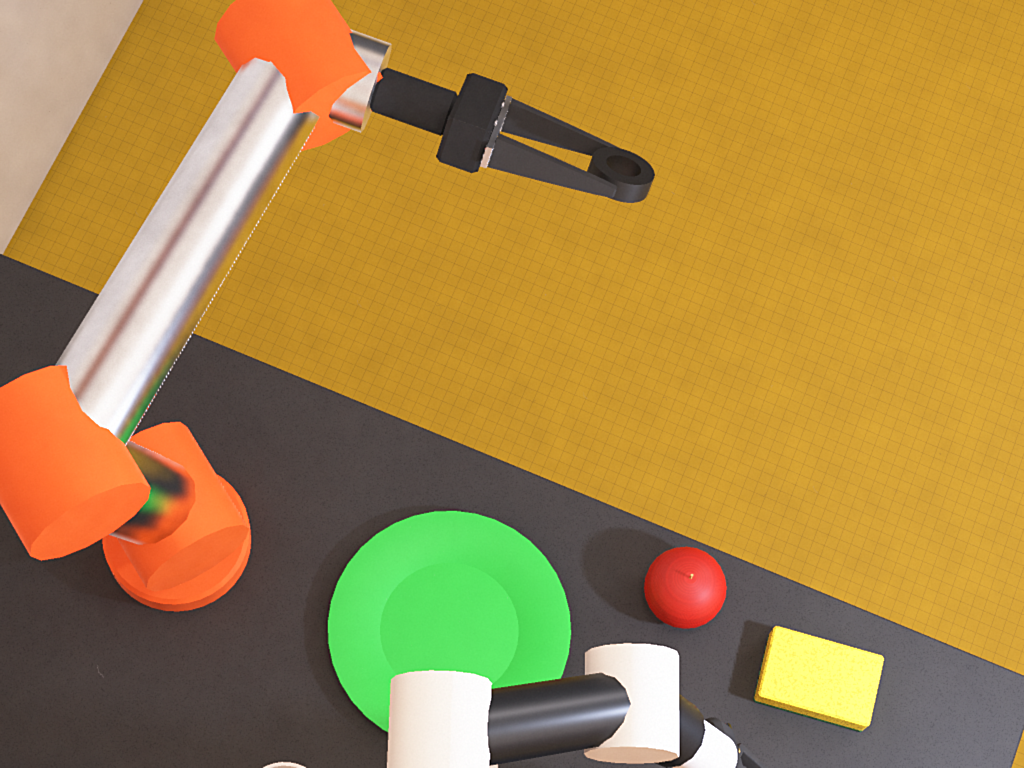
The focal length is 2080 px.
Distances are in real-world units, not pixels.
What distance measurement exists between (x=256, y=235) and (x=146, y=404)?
1.333 meters

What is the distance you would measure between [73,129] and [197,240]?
4.595 feet

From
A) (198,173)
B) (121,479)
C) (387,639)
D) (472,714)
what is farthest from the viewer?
(387,639)

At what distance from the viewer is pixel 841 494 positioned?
288.1 cm

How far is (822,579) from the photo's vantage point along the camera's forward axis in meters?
2.838

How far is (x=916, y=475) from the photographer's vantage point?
2.898m

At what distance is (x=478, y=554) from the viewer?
199.1 centimetres

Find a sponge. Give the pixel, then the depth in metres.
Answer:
(818, 679), 1.944 metres

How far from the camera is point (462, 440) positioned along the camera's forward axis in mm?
2876

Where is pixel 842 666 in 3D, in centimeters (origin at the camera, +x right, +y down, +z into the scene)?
(31.0, 26.5, 195.0)

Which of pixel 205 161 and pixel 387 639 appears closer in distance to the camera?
pixel 205 161

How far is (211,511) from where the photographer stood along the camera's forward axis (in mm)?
1832

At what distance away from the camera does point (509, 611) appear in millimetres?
1978

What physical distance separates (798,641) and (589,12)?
1.423 metres

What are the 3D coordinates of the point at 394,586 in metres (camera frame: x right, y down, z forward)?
(-0.112, 0.193, 1.979)

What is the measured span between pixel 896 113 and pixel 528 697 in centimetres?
177.4

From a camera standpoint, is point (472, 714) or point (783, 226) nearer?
point (472, 714)

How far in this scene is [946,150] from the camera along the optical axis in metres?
3.077
